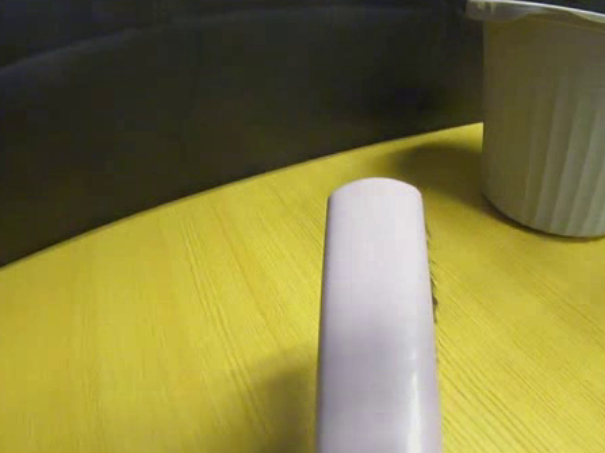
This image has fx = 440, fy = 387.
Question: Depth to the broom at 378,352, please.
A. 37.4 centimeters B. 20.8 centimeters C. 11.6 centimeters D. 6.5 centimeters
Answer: C. 11.6 centimeters

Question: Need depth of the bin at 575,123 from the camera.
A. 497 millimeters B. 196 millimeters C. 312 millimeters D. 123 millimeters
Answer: C. 312 millimeters

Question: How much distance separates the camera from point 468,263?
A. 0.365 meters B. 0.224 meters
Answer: A. 0.365 meters

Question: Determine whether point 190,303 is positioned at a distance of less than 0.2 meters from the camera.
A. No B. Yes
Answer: A. No

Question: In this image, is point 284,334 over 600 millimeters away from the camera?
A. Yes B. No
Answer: B. No

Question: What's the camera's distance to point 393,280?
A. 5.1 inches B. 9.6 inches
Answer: A. 5.1 inches

